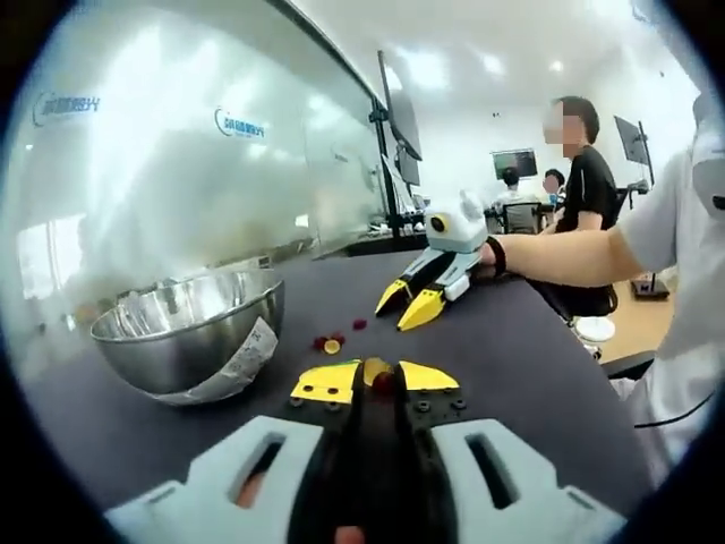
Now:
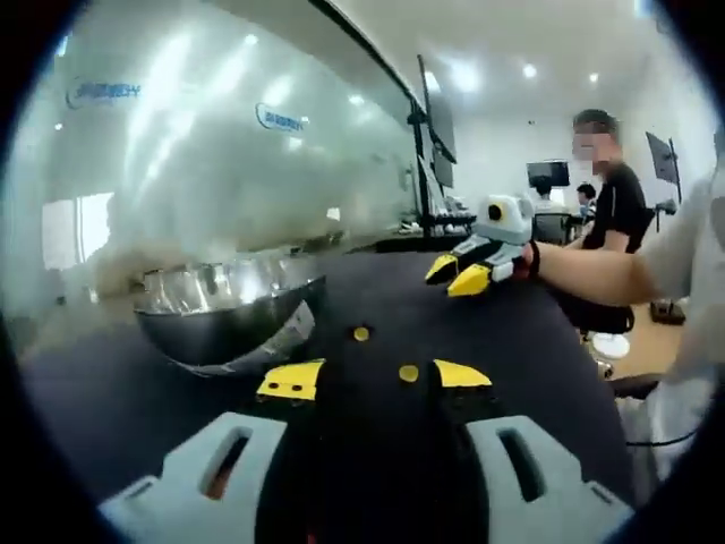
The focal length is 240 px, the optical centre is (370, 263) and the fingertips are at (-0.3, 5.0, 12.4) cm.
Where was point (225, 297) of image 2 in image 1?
[187, 316]
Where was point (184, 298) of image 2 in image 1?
[145, 321]
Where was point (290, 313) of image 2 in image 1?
[248, 331]
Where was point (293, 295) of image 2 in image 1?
[249, 311]
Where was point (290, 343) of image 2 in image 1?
[251, 364]
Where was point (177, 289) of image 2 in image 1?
[138, 312]
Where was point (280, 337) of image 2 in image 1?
[239, 358]
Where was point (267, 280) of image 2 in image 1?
[229, 295]
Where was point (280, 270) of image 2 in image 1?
[238, 283]
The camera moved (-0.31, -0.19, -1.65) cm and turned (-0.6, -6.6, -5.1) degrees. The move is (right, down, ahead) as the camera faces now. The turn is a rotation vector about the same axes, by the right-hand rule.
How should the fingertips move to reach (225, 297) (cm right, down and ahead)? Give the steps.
In image 1: (187, 316)
Lens distortion: too large to triangulate
Depth by eye: about 23.8 cm
Right of the camera: about -16.6 cm
Down from the camera: about 3.9 cm
From the fingertips = (right, down, depth) - fingertips = (-16.6, 3.9, 23.8) - (-0.3, 5.0, 12.4) = (-16.3, -1.1, 11.4) cm
If I closed now, would that point be between the fingertips? no
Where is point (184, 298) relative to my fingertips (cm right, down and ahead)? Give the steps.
In image 1: (145, 321)
Lens distortion: too large to triangulate
Depth by eye: about 19.9 cm
Right of the camera: about -20.1 cm
Down from the camera: about 3.8 cm
From the fingertips = (right, down, depth) - fingertips = (-20.1, 3.8, 19.9) - (-0.3, 5.0, 12.4) = (-19.8, -1.2, 7.5) cm
If I closed now, would that point be between the fingertips? no
